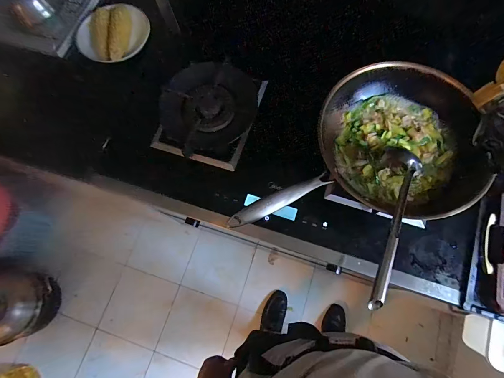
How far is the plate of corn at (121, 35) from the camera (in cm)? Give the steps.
Opposite edges: (76, 33), (150, 33)
Actual size ~ 19.5 cm
Size in the image = 150 - 76 = 74 px
Focal length ~ 280 px
Depth = focal length * actual size / size in the image = 280 * 19.5 / 74 = 73.8 cm
